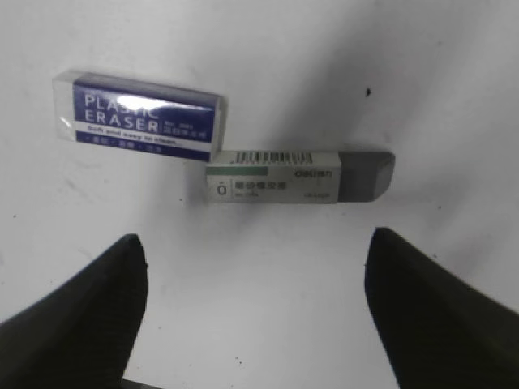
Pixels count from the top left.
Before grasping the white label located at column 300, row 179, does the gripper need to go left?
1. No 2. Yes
1
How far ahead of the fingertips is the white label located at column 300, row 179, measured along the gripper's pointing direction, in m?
0.026 m
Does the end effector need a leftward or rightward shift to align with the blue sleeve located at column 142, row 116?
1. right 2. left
2
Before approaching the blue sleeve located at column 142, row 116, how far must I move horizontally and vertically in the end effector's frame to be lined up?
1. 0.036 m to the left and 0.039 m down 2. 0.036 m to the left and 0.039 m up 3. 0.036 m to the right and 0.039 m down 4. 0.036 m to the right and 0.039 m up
2
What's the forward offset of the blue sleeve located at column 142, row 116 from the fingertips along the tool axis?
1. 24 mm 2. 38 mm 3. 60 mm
1
